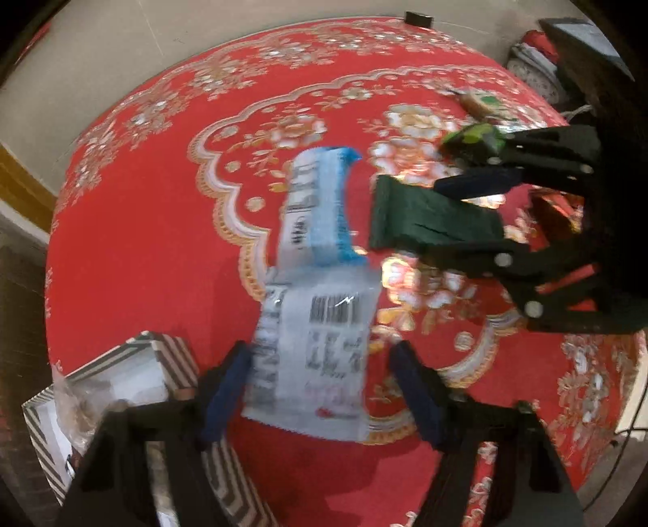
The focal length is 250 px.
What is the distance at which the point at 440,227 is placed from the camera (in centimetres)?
13.1

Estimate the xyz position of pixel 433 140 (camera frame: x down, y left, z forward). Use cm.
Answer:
(-11.8, -9.6, 17.1)

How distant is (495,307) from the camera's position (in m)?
0.127

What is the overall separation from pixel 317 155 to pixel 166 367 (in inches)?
5.15

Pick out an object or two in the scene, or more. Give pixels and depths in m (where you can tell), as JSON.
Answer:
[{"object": "striped box", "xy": [161, 357], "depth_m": 0.090}, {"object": "clear snack bag", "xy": [81, 405]}, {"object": "green packet", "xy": [421, 219], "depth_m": 0.132}, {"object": "white packet", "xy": [319, 336]}, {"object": "blue packet", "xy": [324, 219], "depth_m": 0.116}]

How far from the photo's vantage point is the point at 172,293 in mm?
137

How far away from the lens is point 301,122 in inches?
7.01

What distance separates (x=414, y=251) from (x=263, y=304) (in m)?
0.090

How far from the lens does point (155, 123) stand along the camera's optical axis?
200 mm

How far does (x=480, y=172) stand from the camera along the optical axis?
0.375 feet

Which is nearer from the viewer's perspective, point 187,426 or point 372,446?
point 187,426

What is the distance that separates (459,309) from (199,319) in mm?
151

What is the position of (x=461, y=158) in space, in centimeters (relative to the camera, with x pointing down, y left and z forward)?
(-10.0, -11.7, 16.4)

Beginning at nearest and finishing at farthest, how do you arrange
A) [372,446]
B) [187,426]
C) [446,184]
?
1. [187,426]
2. [372,446]
3. [446,184]

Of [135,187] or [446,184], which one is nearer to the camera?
[446,184]

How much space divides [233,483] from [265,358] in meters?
0.068

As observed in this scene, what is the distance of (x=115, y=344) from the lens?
0.414ft

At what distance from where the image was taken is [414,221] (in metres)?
0.131
